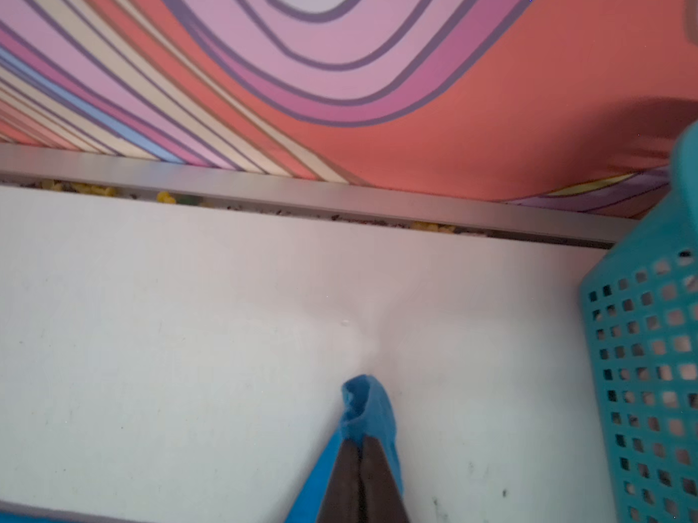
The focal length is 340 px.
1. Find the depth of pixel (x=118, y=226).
0.210 meters
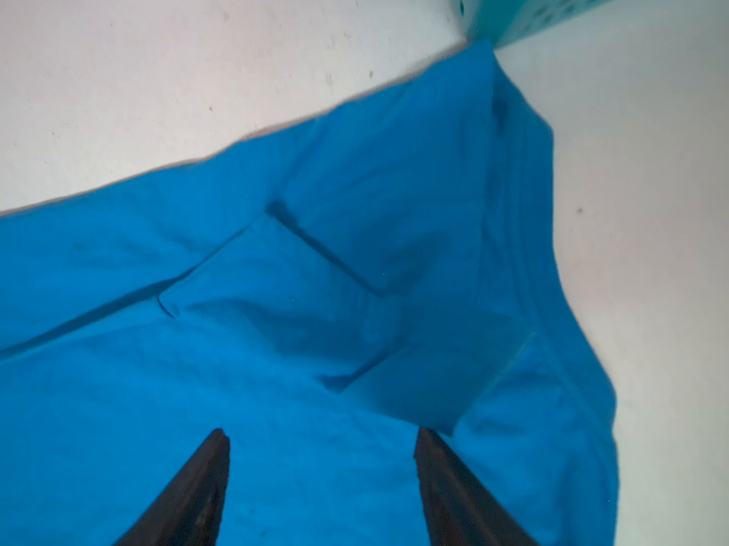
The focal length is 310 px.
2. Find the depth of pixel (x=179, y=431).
0.178 meters
